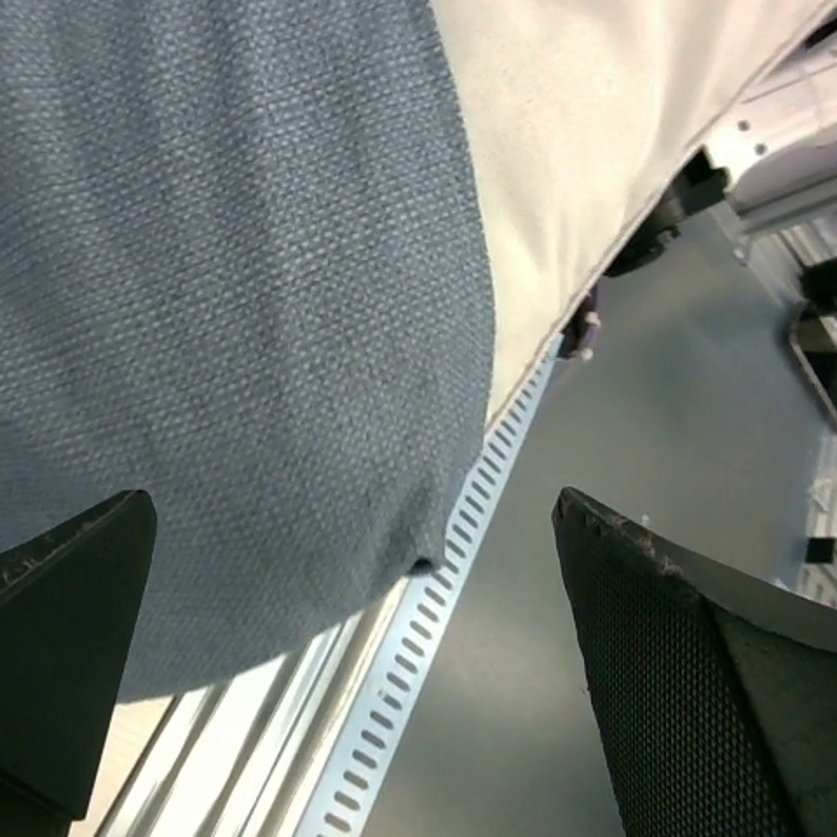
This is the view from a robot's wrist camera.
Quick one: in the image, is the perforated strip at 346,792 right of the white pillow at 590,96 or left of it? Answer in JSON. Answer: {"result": "left"}
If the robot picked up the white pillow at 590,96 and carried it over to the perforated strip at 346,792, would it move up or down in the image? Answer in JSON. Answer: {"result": "down"}
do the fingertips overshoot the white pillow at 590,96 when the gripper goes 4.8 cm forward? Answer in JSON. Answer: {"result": false}
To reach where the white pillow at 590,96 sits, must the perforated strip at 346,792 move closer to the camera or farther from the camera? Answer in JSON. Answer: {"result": "closer"}
